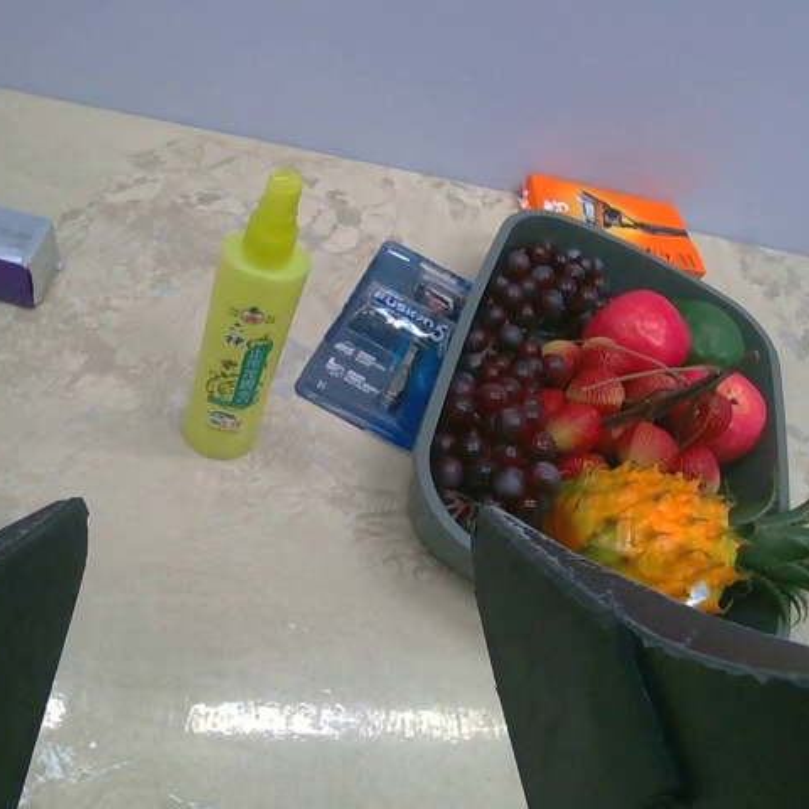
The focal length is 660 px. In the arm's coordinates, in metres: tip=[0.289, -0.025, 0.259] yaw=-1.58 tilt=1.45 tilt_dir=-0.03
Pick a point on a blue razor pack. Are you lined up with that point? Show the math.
Blue razor pack: at (390, 342)
Where the gripper would land if lowered straight down: (189, 716)
Error right in the picture ≈ 0.125 m
Error up in the picture ≈ 0.270 m
Picture right, in the arm's axes = (cos(yaw), sin(yaw)) = (cos(-1.58), sin(-1.58)) = (-0.009, -1.000)
Picture up, in the arm's axes = (-sin(yaw), cos(yaw)) = (1.000, -0.009)
Move = error right × picture right + error up × picture up = 0.125 × (-0.009, -1.000) + 0.270 × (1.000, -0.009) = (0.269, -0.127) m
Target = tip + move = (0.289, -0.025) + (0.269, -0.127) = (0.558, -0.152) m
Length of the move = √(0.269² + (-0.127)²) = 0.297 m
Lined up (within 0.02 m)? 0.297 ≥ 0.02, so no
